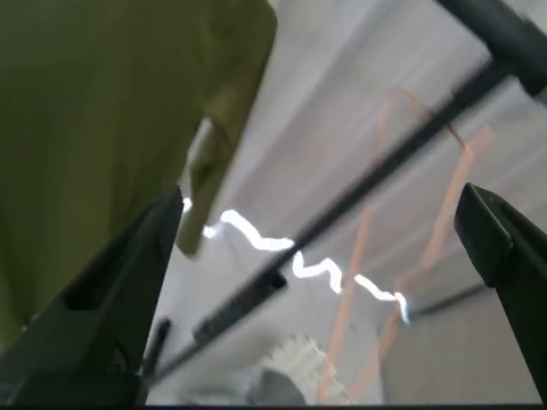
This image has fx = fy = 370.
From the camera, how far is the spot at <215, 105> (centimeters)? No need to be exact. 51 centimeters
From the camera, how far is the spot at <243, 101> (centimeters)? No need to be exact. 52 centimeters
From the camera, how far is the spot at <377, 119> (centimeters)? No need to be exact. 100 centimeters
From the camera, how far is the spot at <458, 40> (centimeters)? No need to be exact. 80 centimeters
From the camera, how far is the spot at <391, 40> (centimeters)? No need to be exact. 84 centimeters
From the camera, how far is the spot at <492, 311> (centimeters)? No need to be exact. 123 centimeters
